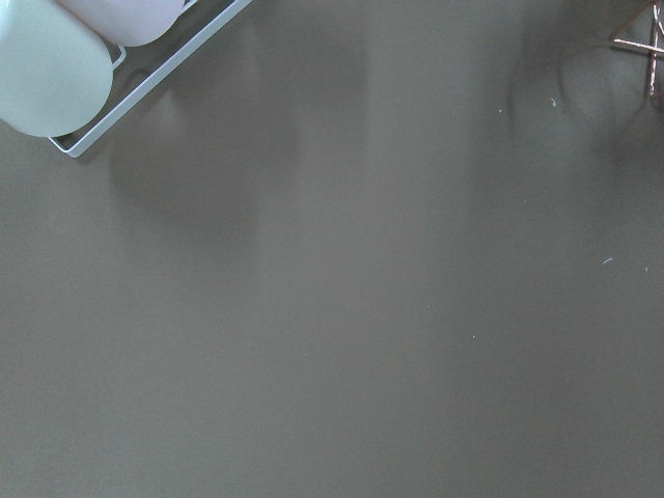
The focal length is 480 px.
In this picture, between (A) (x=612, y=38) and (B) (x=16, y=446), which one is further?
(A) (x=612, y=38)

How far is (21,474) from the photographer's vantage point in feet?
1.14

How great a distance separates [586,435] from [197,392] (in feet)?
0.99

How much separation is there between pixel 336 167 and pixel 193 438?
232 mm

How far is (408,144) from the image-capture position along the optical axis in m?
0.39

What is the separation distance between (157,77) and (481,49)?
262mm

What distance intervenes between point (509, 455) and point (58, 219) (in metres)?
0.39

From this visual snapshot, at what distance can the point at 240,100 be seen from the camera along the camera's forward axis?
1.253 feet

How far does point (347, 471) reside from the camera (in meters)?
0.36

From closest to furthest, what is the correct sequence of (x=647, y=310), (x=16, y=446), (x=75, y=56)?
(x=75, y=56), (x=16, y=446), (x=647, y=310)

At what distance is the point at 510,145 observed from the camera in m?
0.39

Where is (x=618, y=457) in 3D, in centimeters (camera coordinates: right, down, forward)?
(22.4, 16.1, 37.6)

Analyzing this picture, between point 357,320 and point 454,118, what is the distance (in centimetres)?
18.0

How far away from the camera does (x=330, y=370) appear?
368 mm

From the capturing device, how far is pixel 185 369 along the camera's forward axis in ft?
1.19

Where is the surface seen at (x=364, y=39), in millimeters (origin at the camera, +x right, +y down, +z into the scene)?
(26, -172, 392)

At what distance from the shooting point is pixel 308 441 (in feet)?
1.19

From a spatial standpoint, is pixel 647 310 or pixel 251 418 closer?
pixel 251 418

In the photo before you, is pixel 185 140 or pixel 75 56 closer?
pixel 75 56

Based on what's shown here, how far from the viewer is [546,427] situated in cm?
37.5

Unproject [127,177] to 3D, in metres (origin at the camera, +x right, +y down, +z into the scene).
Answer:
(-0.158, -0.057, 0.371)

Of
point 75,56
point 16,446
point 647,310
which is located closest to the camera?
point 75,56

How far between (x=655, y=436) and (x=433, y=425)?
17.9 cm
